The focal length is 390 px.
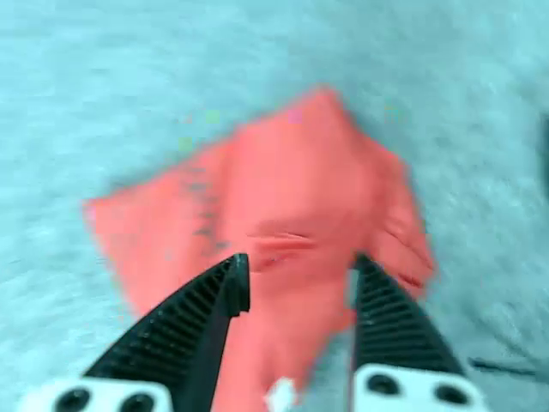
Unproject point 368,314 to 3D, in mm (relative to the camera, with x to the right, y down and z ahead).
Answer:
(26, 29, 99)

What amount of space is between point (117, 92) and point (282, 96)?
98mm

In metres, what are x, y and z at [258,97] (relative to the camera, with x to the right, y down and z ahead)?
(-0.003, -0.060, 0.227)

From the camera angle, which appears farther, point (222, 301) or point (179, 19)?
point (179, 19)

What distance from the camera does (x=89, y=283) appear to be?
244mm

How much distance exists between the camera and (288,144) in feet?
0.711

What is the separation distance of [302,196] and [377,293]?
11.3 centimetres

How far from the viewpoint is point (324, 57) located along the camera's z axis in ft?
0.739

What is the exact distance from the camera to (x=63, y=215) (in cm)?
23.9

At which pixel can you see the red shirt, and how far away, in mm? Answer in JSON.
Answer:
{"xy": [283, 215], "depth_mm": 217}

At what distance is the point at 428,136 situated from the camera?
23.2 cm

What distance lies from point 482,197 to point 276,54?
0.490ft

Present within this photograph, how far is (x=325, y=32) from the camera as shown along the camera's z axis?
8.80 inches

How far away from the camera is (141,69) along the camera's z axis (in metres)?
0.227

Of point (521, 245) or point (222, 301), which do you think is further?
point (521, 245)

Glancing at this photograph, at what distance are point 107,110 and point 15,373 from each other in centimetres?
17.5

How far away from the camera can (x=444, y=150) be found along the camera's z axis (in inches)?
9.16
